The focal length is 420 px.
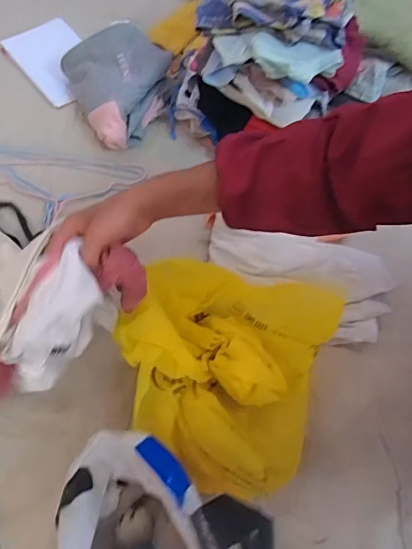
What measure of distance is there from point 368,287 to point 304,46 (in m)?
0.35

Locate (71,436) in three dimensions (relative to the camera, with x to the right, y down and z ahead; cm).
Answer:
(-18.7, 20.7, 57.2)

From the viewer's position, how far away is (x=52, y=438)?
565mm

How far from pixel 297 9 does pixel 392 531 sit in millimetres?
650

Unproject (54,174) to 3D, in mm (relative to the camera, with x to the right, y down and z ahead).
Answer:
(-265, -178, 675)

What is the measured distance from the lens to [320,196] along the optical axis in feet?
1.39

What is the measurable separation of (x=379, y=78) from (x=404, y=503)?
62.0 centimetres

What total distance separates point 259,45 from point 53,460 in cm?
61.1

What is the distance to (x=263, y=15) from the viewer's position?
0.53 meters

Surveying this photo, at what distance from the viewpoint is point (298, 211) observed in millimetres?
440

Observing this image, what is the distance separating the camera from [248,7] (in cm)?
52.5

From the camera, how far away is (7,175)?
0.66 metres

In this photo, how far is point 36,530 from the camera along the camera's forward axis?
0.54 metres

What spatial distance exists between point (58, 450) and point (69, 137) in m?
0.50

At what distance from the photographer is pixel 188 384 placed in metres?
0.52

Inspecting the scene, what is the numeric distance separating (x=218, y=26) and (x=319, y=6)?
12.9 centimetres

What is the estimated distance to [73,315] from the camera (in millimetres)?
396

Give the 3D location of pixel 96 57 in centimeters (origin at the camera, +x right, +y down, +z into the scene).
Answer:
(-19.5, -38.8, 67.8)
